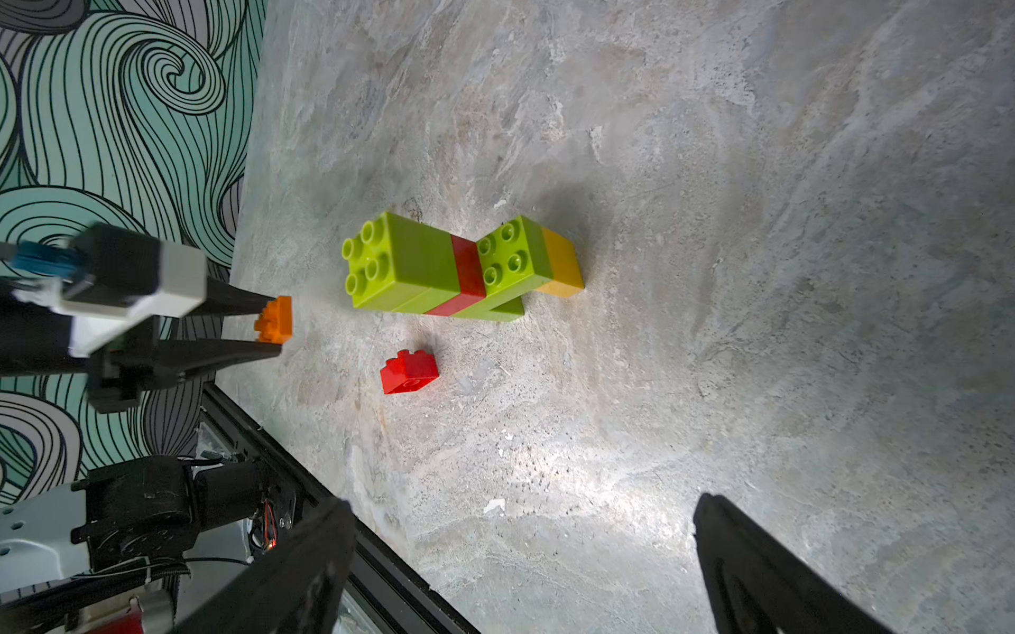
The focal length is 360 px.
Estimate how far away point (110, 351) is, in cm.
22.6
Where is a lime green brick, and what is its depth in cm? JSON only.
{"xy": [403, 271], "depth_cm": 15.2}
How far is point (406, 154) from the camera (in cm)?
32.5
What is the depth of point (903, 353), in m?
0.141
